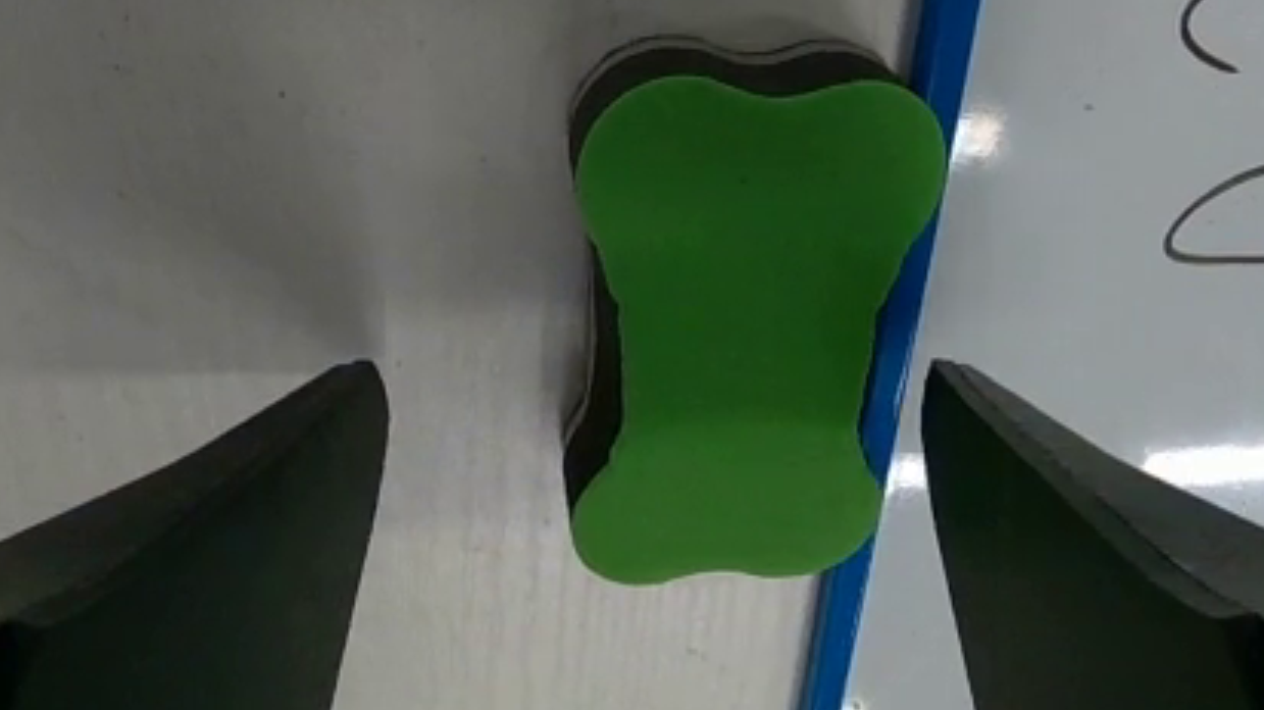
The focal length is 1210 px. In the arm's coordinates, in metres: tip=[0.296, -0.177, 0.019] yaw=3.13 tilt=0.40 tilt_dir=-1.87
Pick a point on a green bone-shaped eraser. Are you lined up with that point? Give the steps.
Green bone-shaped eraser: at (732, 341)
Where the gripper would land: (650, 390)
Offset right in the picture ≈ 0.009 m
Offset up in the picture ≈ 0.010 m
Picture right, in the arm's axes = (cos(yaw), sin(yaw)) = (cos(3.13), sin(3.13)) = (-1.000, 0.012)
Picture up, in the arm's axes = (-sin(yaw), cos(yaw)) = (-0.012, -1.000)
Move = offset right × picture right + offset up × picture up = 0.009 × (-1.000, 0.012) + 0.010 × (-0.012, -1.000) = (-0.009, -0.010) m
Target = tip + move = (0.296, -0.177) + (-0.009, -0.010) = (0.287, -0.187) m
Length of the move = √((-0.009)² + (-0.010)²) = 0.013 m
Lined up (within 0.02 m)? 0.013 < 0.02, so yes
